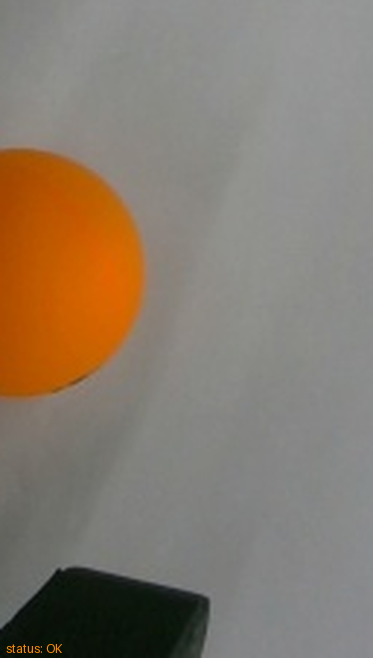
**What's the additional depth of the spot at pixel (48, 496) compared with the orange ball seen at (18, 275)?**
3.2 centimetres

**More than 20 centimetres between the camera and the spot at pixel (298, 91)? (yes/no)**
no

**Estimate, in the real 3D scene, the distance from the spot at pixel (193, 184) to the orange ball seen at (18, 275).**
5.7 centimetres

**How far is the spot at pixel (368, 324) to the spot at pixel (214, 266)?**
4.2 centimetres

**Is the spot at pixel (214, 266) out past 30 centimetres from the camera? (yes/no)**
no

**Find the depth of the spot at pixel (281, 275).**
14.5 centimetres

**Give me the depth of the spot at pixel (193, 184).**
13.8 centimetres

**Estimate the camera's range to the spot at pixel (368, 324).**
15.3 centimetres

